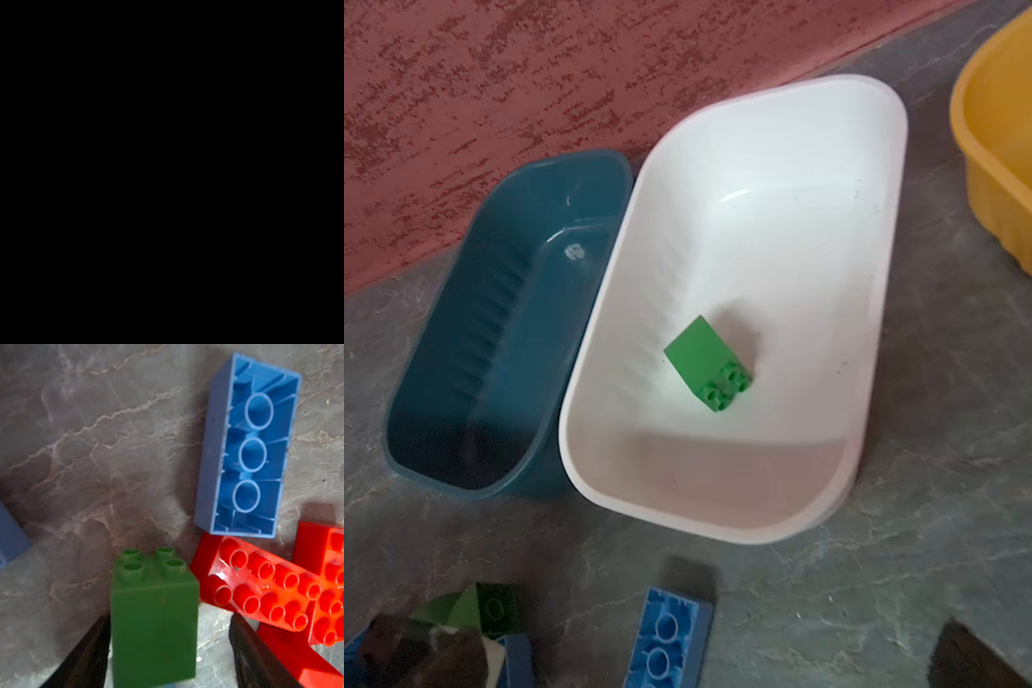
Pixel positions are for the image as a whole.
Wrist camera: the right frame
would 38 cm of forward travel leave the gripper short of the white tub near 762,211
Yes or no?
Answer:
No
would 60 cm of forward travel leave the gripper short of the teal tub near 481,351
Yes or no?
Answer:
No
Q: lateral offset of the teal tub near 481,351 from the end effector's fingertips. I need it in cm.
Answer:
Left: 18.2 cm
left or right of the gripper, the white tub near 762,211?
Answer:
Right
